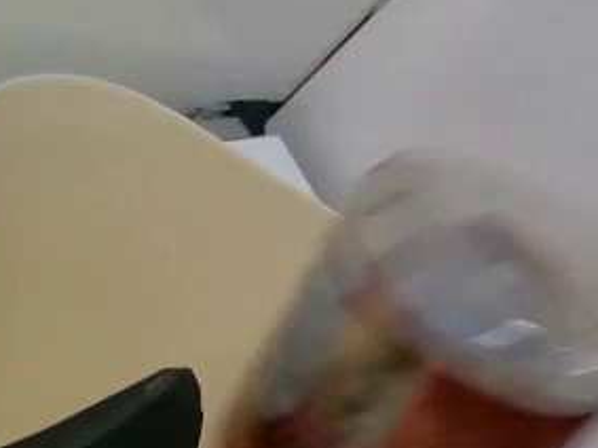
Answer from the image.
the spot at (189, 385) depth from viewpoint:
15.4 cm
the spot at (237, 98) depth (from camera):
74.3 cm
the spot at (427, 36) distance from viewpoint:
68.0 cm
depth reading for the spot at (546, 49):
61.2 cm
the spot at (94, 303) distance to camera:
32.1 cm
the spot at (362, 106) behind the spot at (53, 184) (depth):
45.0 cm
